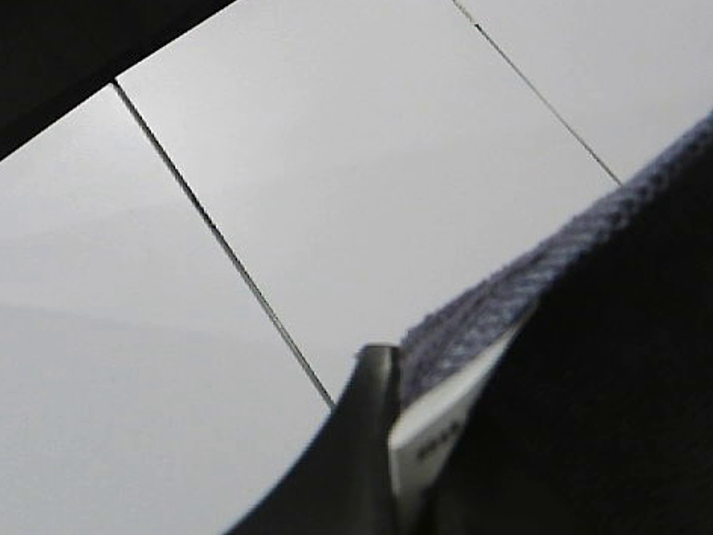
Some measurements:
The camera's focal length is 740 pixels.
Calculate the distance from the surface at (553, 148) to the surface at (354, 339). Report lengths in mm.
298
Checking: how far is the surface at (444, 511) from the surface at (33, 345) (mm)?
824
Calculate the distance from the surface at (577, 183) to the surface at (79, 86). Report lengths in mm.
1717
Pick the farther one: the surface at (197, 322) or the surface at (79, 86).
surface at (79, 86)
